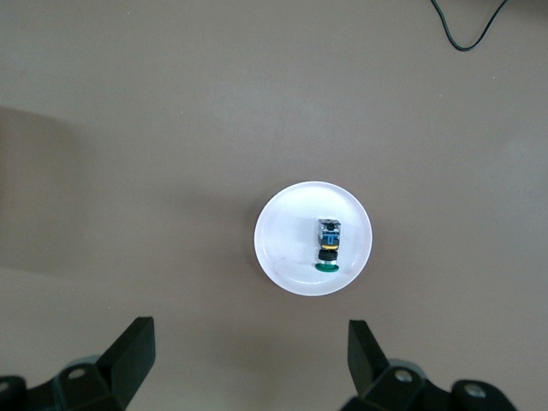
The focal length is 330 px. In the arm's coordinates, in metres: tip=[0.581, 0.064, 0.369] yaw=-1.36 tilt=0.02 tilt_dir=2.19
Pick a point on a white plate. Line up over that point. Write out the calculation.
White plate: at (282, 223)
Spot straight below the gripper: (270, 216)
Offset right in the image ≈ 0.019 m
Offset up in the image ≈ -0.012 m
Image right, in the arm's axes = (cos(yaw), sin(yaw)) = (cos(-1.36), sin(-1.36)) = (0.209, -0.978)
Image up, in the arm's axes = (-sin(yaw), cos(yaw)) = (0.978, 0.209)
Move = offset right · image right + offset up · image up = 0.019 · (0.209, -0.978) + (-0.012) · (0.978, 0.209) = (-0.008, -0.021) m
Target = tip + move = (0.581, 0.064) + (-0.008, -0.021) = (0.573, 0.043) m
Length of the move = √((-0.008)² + (-0.021)²) = 0.022 m
Lined up before moving (within 0.02 m)? 0.022 ≥ 0.02, so no
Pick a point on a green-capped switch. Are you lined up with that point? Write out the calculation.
Green-capped switch: at (328, 244)
Spot straight below the gripper: (270, 216)
Offset right in the image ≈ 0.088 m
Offset up in the image ≈ -0.040 m
Image right, in the arm's axes = (cos(yaw), sin(yaw)) = (cos(-1.36), sin(-1.36)) = (0.209, -0.978)
Image up, in the arm's axes = (-sin(yaw), cos(yaw)) = (0.978, 0.209)
Move = offset right · image right + offset up · image up = 0.088 · (0.209, -0.978) + (-0.040) · (0.978, 0.209) = (-0.021, -0.094) m
Target = tip + move = (0.581, 0.064) + (-0.021, -0.094) = (0.560, -0.030) m
Length of the move = √((-0.021)² + (-0.094)²) = 0.096 m
Lined up (within 0.02 m)? 0.096 ≥ 0.02, so no
